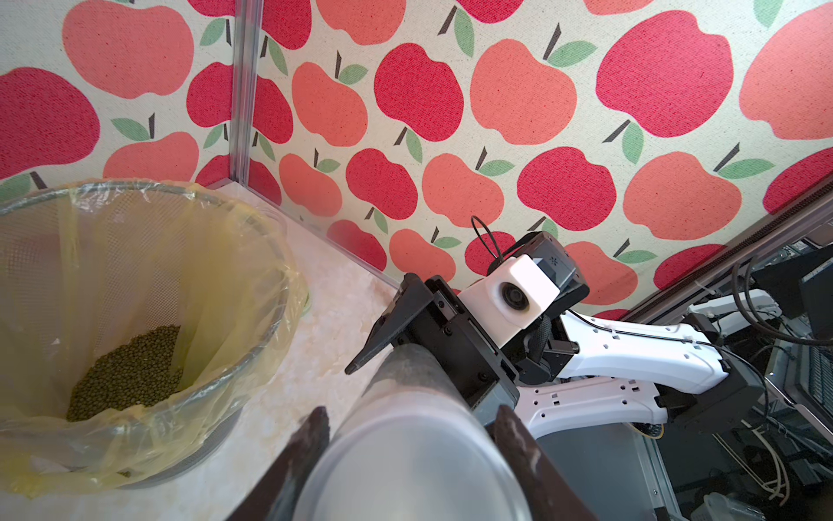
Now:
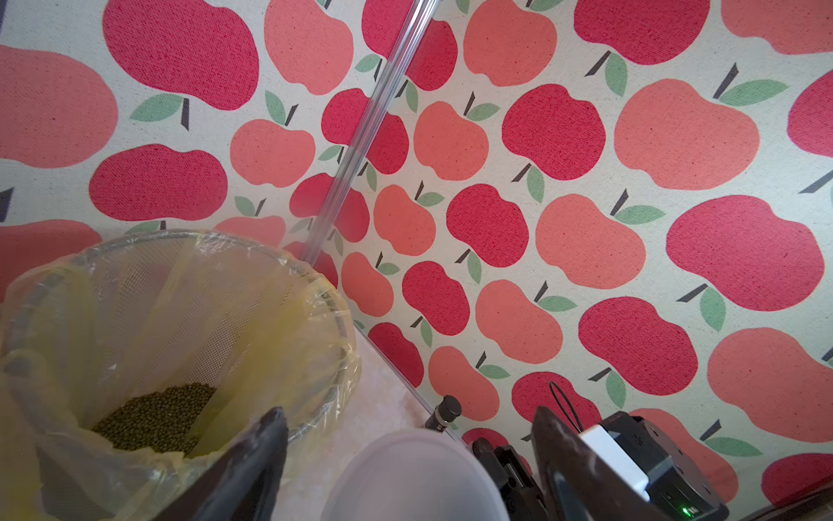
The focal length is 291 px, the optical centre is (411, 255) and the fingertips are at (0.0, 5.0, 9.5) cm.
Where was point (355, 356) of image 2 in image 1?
[295, 274]
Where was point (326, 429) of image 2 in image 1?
[280, 342]
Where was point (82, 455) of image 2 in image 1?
[36, 438]
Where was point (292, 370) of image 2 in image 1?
[240, 298]
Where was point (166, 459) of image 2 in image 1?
[126, 414]
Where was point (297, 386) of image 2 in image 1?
[248, 312]
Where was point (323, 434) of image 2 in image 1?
[279, 347]
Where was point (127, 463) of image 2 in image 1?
[85, 431]
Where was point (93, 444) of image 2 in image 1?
[42, 427]
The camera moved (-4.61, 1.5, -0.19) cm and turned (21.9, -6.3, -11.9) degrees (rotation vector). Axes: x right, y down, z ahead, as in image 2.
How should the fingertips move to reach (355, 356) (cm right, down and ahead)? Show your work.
In image 1: (295, 274)
Lens distortion: small
Corrected for the turn = (295, 274) rotated by (-21.9, 6.3, 11.9) degrees = (309, 367)
Parallax in x = 309 - 355 = -46 px
Pixels from centre = 309 - 411 = -102 px
Depth = (focal length · move right - pixels from centre · move ahead) / parallax = (291 · (-4.61) - (-102) · (-0.19)) / (-46) = (-1341.51 - 19.38) / (-46) = -1360.89 / (-46) = 29.6 cm
Right of the camera ≈ -5.7 cm
Down from the camera ≈ 9.6 cm
Offset = (right, down, depth) - fingertips = (-5.7, 9.6, 29.6) - (0.0, 5.0, 9.5) = (-5.7, 4.6, 20.1) cm
If I closed now, would that point be between the fingertips? no
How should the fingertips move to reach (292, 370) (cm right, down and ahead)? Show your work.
In image 1: (240, 298)
Lens distortion: small
Corrected for the turn = (240, 298) rotated by (-21.9, 6.3, 11.9) degrees = (247, 380)
Parallax in x = 247 - 292 = -45 px
Pixels from centre = 247 - 411 = -164 px
Depth = (focal length · move right - pixels from centre · move ahead) / parallax = (291 · (-4.61) - (-164) · (-0.19)) / (-45) = (-1341.51 - 31.16) / (-45) = -1372.67 / (-45) = 30.5 cm
Right of the camera ≈ -12.4 cm
Down from the camera ≈ 11.3 cm
Offset = (right, down, depth) - fingertips = (-12.4, 11.3, 30.5) - (0.0, 5.0, 9.5) = (-12.4, 6.3, 21.0) cm
If I closed now, would that point be between the fingertips? no
